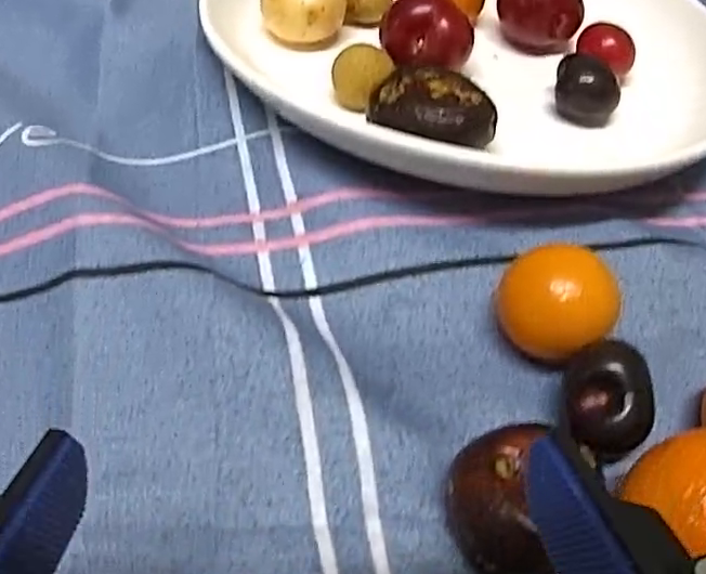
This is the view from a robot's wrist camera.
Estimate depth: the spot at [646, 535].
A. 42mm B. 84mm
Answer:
B
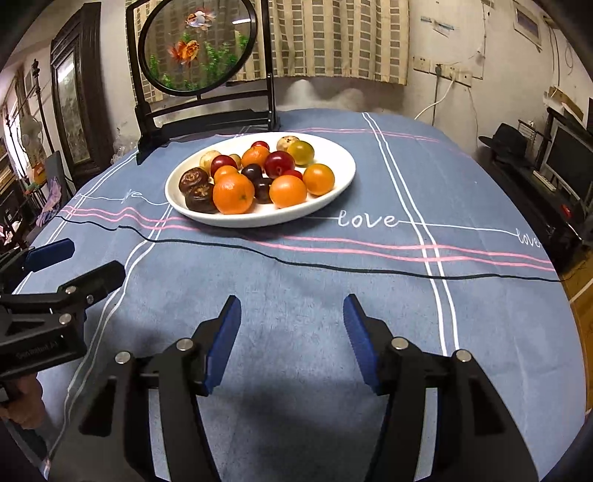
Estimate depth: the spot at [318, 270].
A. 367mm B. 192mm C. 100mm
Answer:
B
